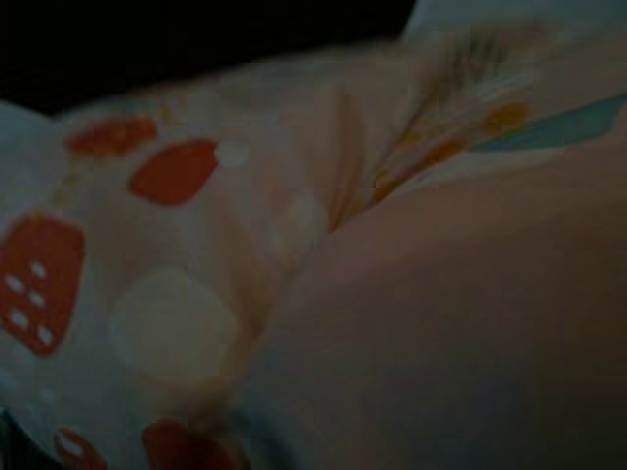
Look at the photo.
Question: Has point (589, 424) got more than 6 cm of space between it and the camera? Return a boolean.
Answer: true

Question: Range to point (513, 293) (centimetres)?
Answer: 9 cm, roughly.

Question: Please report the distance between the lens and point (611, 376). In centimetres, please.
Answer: 8 cm.

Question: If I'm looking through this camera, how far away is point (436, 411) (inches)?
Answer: The camera is 3 in from point (436, 411).

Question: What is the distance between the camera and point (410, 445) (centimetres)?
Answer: 8 cm, roughly.

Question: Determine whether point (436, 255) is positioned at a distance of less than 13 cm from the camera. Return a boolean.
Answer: true

